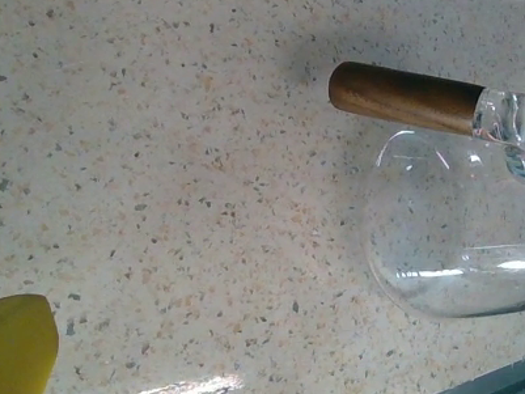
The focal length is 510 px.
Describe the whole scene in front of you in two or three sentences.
A pale speckled surface fills most of the view. On the right is a clear glass vessel with a brown wooden handle, partly cut off by the edge of the photo. Part of a yellow object shows at the lower left, and a dark edge is visible at the lower right.

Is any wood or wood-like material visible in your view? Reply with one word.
Yes

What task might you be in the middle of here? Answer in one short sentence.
I might be reaching for an item on the speckled surface, though the exact task isn't clear.

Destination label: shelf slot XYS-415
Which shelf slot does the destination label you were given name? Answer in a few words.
Shelf slot XYS-415

How far should I advance the hand so its fingertips are level with the carafe at (468, 251)? No need to be exact. Write numbers in words.
nineteen centimetres

